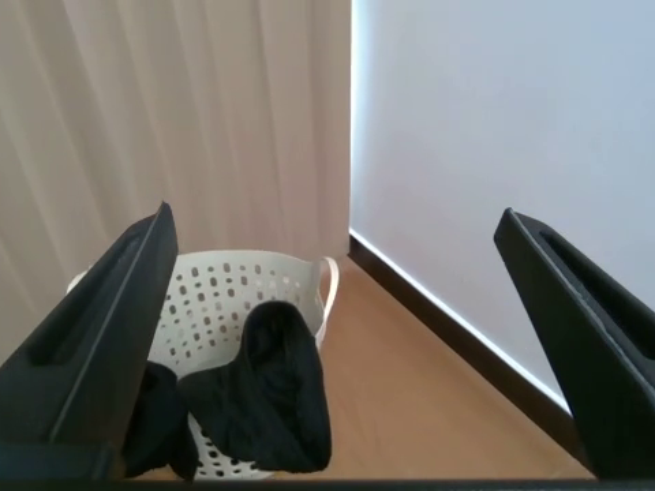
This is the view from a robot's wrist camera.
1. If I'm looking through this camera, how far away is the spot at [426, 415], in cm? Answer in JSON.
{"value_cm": 94.8}
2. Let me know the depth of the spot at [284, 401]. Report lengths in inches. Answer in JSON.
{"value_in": 24.1}
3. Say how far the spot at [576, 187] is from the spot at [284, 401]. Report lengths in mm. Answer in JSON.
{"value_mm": 568}
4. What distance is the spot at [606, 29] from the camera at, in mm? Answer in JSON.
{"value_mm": 621}
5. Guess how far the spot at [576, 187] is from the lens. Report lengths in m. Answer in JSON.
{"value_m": 0.732}
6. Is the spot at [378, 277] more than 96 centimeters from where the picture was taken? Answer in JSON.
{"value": true}
